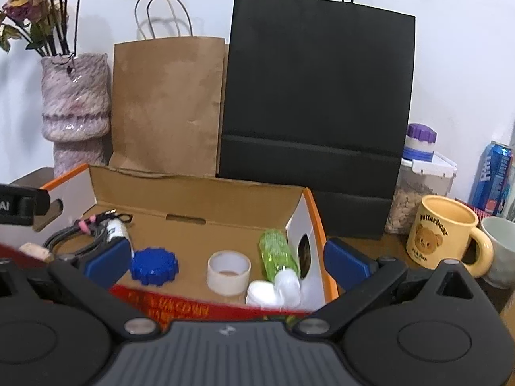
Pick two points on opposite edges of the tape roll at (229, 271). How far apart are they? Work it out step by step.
True span: about 4.3 cm
Opposite edges: (207, 270), (249, 277)
Apparent span = sqrt((249 - 207)^2 + (277 - 270)^2) = 43 px
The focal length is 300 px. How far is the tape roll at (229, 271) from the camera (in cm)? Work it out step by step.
Distance = focal length * true span / apparent span = 300 * 4.3 / 43 = 30.0 cm
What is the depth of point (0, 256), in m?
0.210
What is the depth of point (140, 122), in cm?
47.1
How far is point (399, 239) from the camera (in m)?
0.396
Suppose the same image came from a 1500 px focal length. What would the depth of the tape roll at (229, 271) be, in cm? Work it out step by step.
Distance = focal length * true span / apparent span = 1500 * 4.3 / 43 = 150.0 cm
